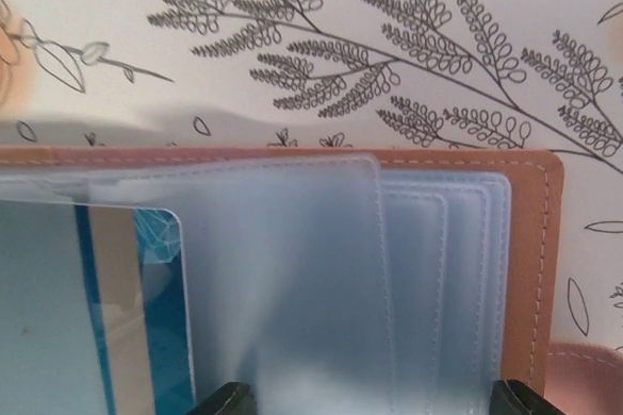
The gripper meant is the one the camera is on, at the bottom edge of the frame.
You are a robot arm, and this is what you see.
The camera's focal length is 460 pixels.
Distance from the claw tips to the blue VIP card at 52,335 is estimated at 7 cm.
